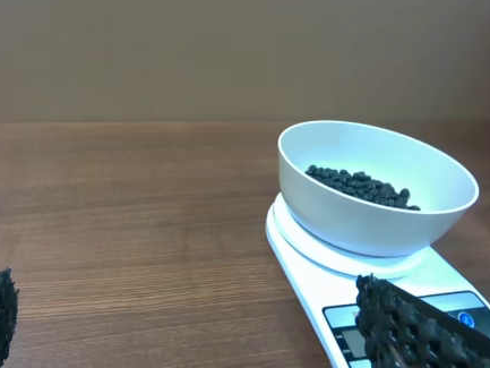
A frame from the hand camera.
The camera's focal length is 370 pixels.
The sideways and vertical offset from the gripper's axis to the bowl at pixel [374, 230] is 13.2 centimeters right and 9.0 centimeters down.
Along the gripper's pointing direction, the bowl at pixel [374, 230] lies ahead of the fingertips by 15.2 centimeters.
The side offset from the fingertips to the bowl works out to 13.2 centimeters right.
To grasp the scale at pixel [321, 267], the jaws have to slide right.
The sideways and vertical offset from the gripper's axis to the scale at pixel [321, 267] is 10.7 centimeters right and 14.4 centimeters down.
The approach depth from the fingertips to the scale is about 17.2 centimeters.
